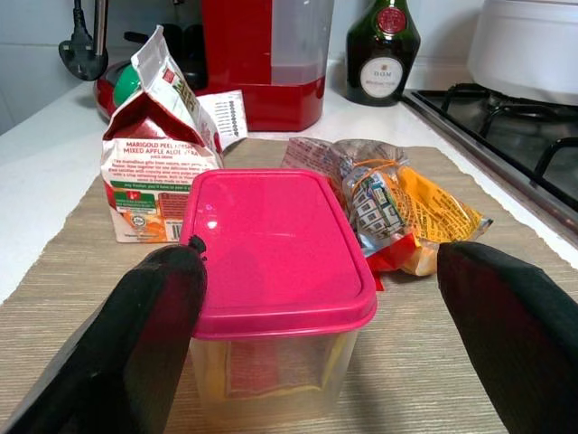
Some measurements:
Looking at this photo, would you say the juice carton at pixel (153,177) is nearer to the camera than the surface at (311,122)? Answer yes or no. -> Yes.
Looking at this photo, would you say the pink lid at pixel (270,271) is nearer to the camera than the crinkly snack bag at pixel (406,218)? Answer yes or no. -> Yes.
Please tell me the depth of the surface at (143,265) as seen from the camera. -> ~8.0 centimeters.
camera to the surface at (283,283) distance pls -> ~11.6 centimeters.
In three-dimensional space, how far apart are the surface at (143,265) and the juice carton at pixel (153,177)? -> ~13.4 centimeters.
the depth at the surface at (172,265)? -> ~8.2 centimeters.
